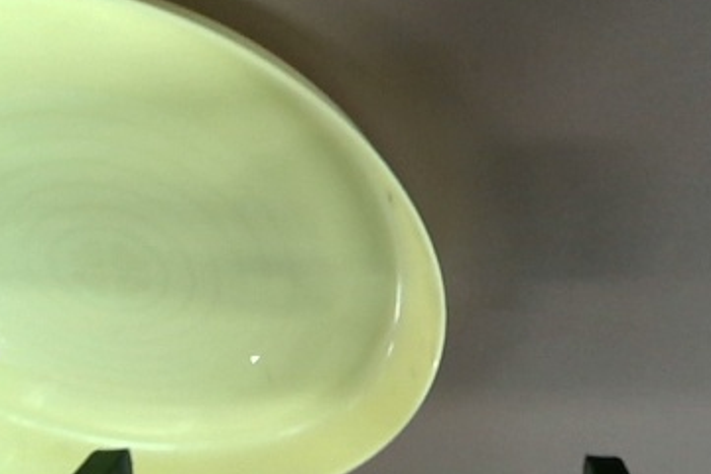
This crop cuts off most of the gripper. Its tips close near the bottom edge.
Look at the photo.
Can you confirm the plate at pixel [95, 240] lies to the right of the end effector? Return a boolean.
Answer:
false
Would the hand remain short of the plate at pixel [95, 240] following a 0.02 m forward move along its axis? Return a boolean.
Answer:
true
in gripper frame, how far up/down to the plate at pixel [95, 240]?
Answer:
up by 0.042 m
